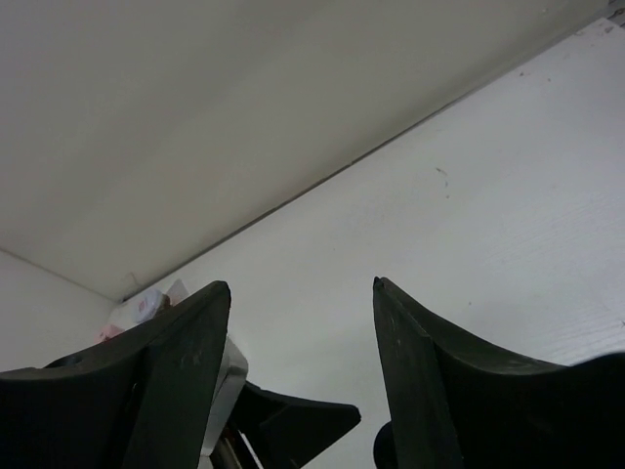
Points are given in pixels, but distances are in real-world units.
how far point column 447, row 455 from point column 39, row 203 86.0 cm
Report the depth value at point column 447, row 455. 7.1 cm
Estimate depth: point column 240, row 444. 19.6 cm
Say whether point column 567, row 407 is located less than 7 cm from the camera that shot this. yep
Work out how far point column 157, row 57 is from the camera's viewpoint. 53.8 cm
Which is nearer to the camera, would you say: point column 226, row 297 or point column 39, row 203? point column 226, row 297
From this vantage point, how far off is point column 307, row 310? 52.8 cm
